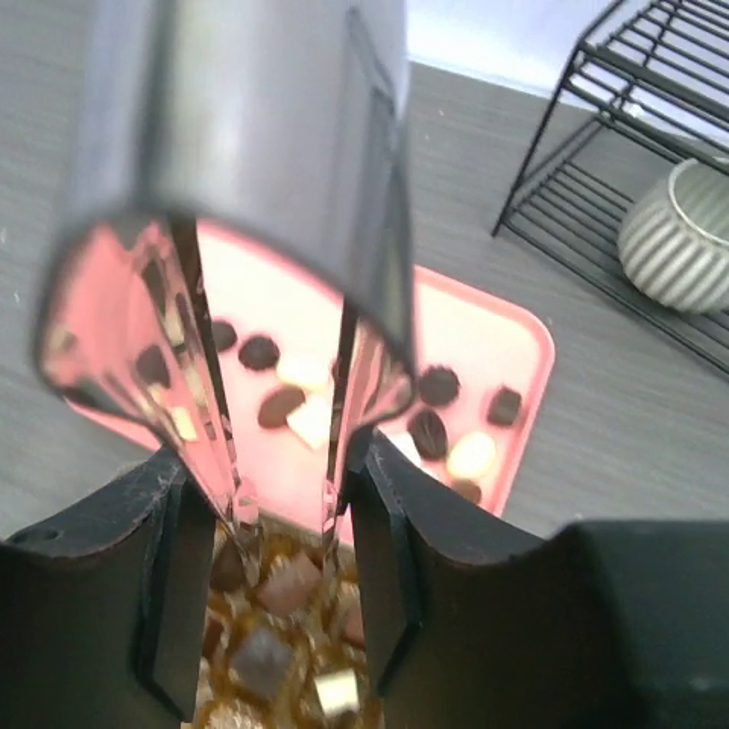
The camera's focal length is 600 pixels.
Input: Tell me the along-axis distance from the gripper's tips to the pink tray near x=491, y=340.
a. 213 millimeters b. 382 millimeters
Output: a
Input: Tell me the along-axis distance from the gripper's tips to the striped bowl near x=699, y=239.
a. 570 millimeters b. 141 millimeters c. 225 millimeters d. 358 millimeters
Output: c
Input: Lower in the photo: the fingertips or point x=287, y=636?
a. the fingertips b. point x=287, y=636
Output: b
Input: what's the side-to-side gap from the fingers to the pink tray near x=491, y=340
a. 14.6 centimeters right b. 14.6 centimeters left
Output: a
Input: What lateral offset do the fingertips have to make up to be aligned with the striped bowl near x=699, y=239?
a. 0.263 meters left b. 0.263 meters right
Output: b
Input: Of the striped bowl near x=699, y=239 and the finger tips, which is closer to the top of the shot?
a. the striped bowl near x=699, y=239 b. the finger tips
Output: a
